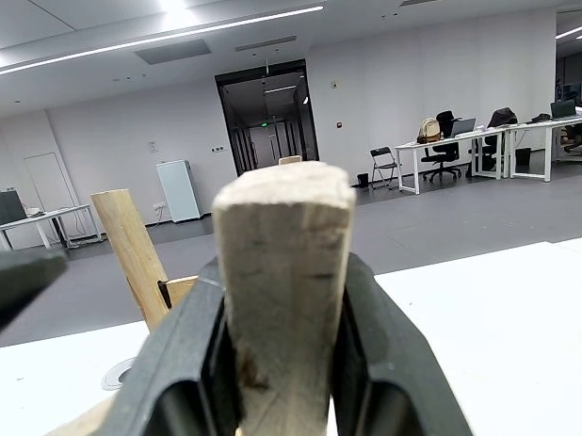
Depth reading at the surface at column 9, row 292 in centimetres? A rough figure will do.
About 11 cm
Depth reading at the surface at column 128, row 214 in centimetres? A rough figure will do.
About 24 cm
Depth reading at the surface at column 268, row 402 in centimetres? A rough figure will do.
About 7 cm
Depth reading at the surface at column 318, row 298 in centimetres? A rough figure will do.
About 6 cm
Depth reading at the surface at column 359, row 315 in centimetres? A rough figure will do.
About 6 cm
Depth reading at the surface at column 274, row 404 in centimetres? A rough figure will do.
About 7 cm
